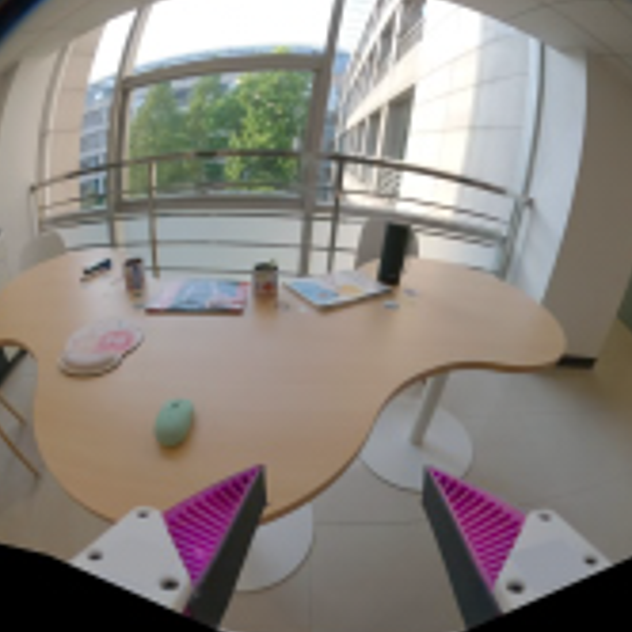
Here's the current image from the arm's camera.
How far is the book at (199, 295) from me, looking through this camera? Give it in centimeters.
around 92.1 cm
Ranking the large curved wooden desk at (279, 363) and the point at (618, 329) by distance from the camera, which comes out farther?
the point at (618, 329)
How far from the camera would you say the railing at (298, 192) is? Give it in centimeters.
around 216.9 cm
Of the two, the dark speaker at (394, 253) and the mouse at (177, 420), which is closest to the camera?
the mouse
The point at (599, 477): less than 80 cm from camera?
no
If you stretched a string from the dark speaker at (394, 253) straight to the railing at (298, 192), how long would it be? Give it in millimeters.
around 1335 mm
